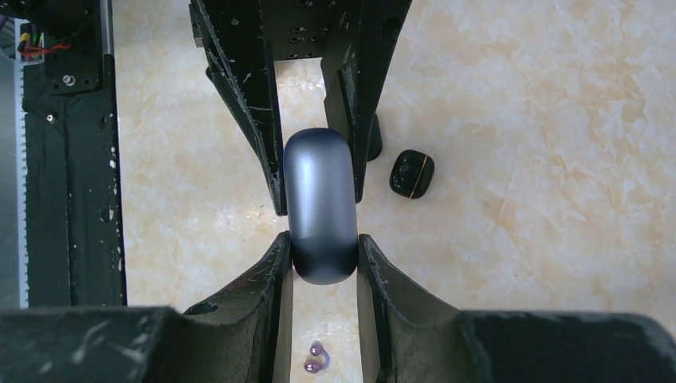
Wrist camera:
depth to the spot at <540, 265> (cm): 38.6
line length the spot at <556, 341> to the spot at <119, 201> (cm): 49.2
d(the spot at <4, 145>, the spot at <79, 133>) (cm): 10.1
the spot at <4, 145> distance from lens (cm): 43.8
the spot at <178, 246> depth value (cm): 41.5
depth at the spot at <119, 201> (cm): 42.7
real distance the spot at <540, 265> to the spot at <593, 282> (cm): 6.0
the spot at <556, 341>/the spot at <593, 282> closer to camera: spot at <556, 341>
